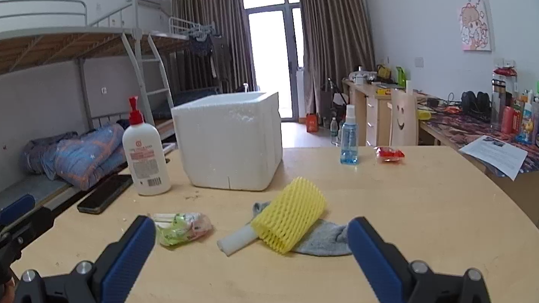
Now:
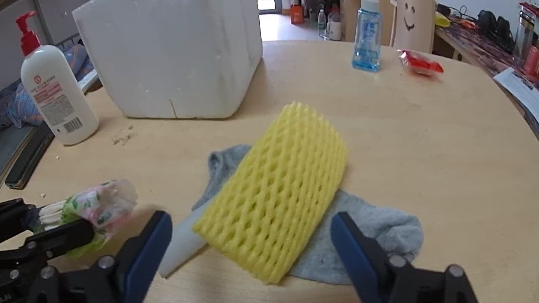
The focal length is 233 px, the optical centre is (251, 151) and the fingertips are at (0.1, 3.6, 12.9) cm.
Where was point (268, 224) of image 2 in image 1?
[282, 226]
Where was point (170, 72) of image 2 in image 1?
[232, 160]
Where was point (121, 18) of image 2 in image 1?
[207, 124]
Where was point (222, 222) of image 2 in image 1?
[263, 223]
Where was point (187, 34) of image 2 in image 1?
[246, 141]
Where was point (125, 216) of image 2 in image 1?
[204, 231]
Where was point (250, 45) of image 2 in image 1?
[276, 151]
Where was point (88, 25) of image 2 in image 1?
[183, 122]
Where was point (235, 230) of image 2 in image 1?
[268, 227]
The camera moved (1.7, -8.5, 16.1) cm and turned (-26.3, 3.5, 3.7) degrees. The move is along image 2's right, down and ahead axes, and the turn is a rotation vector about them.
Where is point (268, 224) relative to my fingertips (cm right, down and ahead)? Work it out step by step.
In image 1: (282, 226)
Lens distortion: small
With the camera's turn undone = (282, 226) rotated by (26.3, -3.5, -3.7) degrees = (268, 115)
Parallax in y = 115 - 224 = -109 px
Pixels from centre = 115 - 151 = -36 px
Depth = (focal length × move down - pixels from centre × move ahead) / parallax = (233 × (-8.5) - (-36) × 16.1) / (-109) = (-1980.5 - (-579.6)) / (-109) = -1400.9 / (-109) = 12.9 cm
Right of the camera ≈ 1.0 cm
Down from the camera ≈ 4.2 cm
Offset = (right, down, depth) - fingertips = (1.0, 4.2, 12.9) - (0.1, 3.6, 12.9) = (0.9, 0.6, 0.0) cm
Between the fingers? yes
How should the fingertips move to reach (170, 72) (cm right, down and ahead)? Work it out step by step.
In image 1: (232, 160)
Lens distortion: too large to triangulate
Depth ≈ 20.8 cm
Right of the camera ≈ -7.9 cm
Down from the camera ≈ -7.7 cm
Offset = (right, down, depth) - fingertips = (-7.9, -7.7, 20.8) - (0.1, 3.6, 12.9) = (-8.0, -11.3, 7.9) cm
Between the fingers? no
